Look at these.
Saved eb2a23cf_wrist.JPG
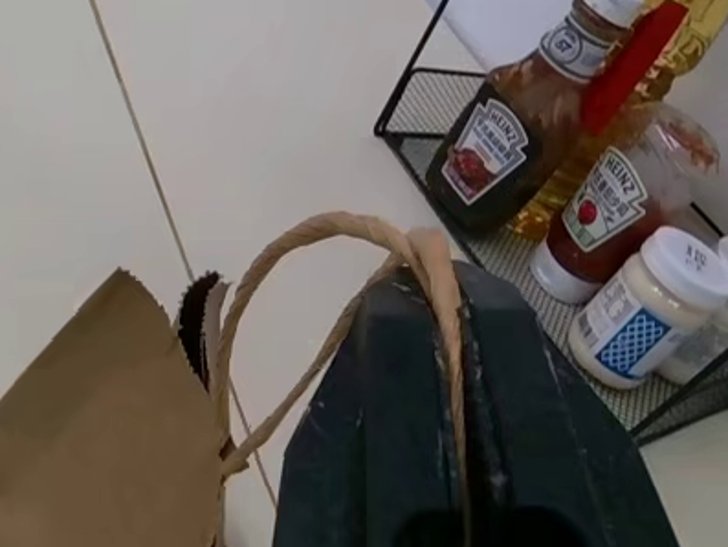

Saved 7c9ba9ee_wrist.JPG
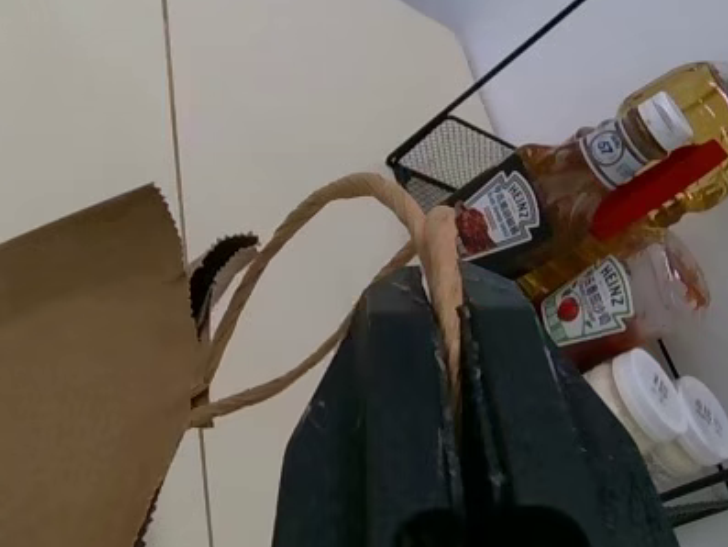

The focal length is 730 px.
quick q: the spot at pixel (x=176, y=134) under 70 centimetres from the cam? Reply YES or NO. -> YES
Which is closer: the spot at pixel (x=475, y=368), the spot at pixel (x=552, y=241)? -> the spot at pixel (x=475, y=368)
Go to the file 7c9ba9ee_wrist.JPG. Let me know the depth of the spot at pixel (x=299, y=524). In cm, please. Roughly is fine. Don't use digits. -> six centimetres
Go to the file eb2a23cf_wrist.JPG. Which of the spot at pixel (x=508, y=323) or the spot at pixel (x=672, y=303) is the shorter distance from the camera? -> the spot at pixel (x=508, y=323)
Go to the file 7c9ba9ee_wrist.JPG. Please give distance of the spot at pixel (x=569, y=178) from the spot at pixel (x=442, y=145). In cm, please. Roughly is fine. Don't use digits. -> thirteen centimetres
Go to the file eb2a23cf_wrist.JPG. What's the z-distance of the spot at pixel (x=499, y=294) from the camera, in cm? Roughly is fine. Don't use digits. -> eight centimetres
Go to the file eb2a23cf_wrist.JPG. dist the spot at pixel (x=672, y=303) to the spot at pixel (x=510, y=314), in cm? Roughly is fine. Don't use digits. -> thirty-eight centimetres
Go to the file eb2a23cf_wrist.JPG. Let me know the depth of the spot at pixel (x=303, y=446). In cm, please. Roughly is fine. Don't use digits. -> seven centimetres
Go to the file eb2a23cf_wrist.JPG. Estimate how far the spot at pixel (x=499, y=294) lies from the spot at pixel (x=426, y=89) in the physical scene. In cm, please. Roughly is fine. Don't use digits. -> fifty centimetres
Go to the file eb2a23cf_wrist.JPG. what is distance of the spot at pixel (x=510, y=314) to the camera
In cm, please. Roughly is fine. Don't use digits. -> eight centimetres
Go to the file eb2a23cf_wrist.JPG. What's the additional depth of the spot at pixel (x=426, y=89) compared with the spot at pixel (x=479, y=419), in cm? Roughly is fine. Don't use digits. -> forty-nine centimetres
